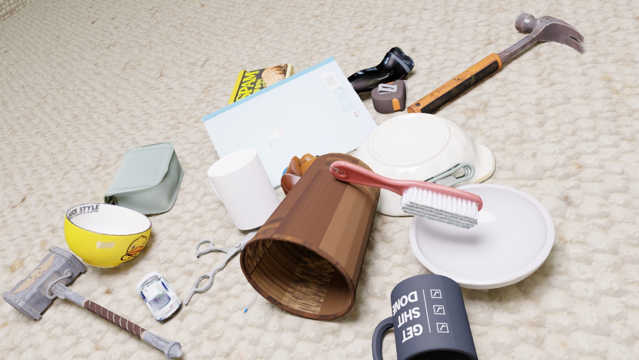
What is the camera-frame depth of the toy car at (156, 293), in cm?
60.9
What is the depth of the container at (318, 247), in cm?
54.7
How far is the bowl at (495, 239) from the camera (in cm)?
51.2
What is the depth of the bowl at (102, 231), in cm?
67.6
